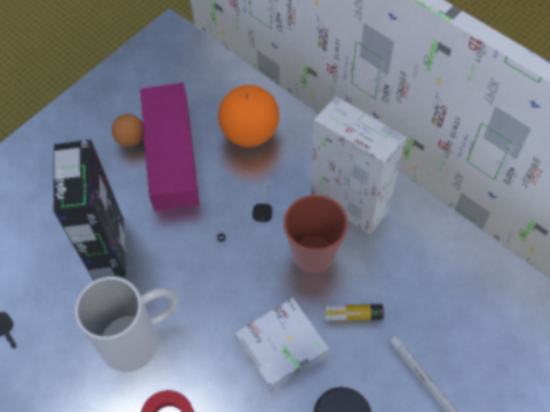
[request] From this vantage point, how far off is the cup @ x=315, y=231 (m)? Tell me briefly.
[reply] Looks like 0.903 m.
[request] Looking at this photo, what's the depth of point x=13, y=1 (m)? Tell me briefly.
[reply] Estimated at 1.954 m.
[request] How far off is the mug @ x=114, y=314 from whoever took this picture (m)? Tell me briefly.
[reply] Roughly 0.848 m.
